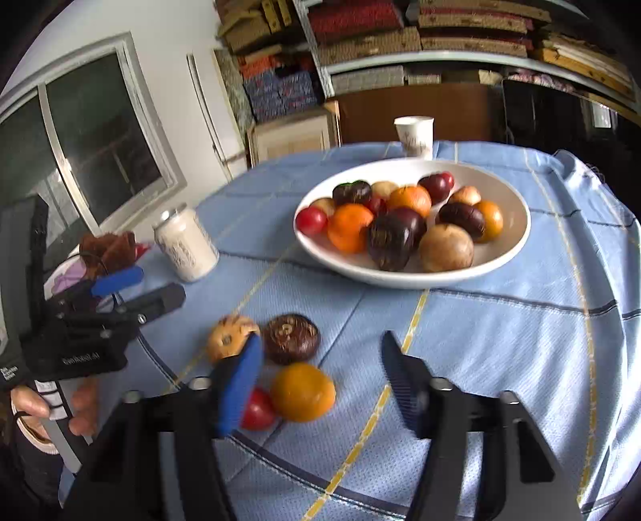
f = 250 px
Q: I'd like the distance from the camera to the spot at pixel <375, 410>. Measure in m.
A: Approximately 0.131 m.
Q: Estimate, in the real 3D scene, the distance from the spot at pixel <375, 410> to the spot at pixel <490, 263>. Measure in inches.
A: Roughly 4.9 in in a straight line.
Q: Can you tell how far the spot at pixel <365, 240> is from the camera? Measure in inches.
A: 8.4 in, roughly.
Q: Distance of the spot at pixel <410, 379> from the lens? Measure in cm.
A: Estimated at 7.7 cm.
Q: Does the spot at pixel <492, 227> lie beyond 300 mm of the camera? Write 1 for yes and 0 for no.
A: 0
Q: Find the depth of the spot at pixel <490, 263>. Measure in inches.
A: Around 5.6 in.
